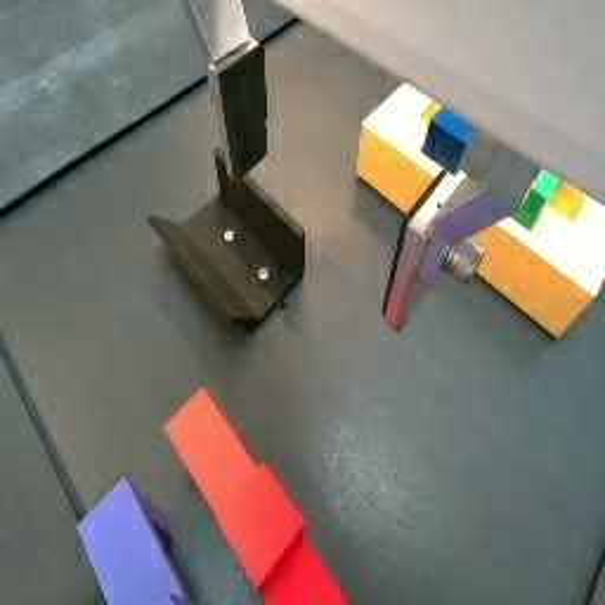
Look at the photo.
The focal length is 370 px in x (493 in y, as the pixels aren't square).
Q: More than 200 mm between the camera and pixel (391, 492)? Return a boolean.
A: True
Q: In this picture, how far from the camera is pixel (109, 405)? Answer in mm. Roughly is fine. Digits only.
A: 303
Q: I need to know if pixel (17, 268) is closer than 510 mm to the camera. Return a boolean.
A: True
